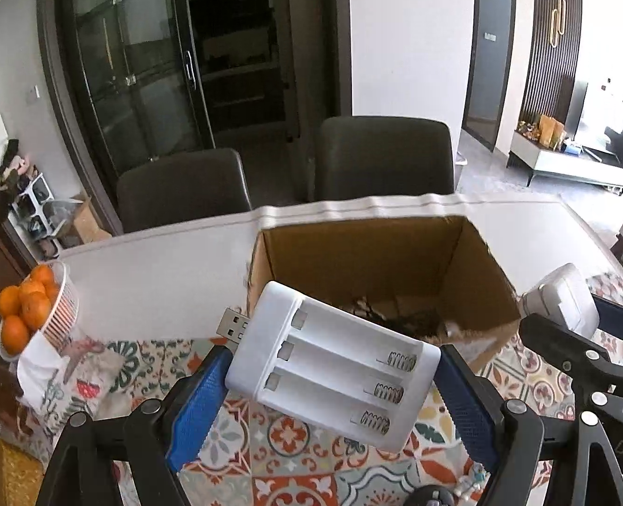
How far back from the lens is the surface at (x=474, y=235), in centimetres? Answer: The camera is separated from the surface at (x=474, y=235) by 27 centimeters.
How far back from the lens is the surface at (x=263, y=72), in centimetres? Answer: The camera is separated from the surface at (x=263, y=72) by 262 centimeters.
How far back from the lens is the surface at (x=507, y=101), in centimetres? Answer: The camera is separated from the surface at (x=507, y=101) by 201 centimeters.
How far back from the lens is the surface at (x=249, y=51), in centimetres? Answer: The camera is separated from the surface at (x=249, y=51) by 253 centimeters.
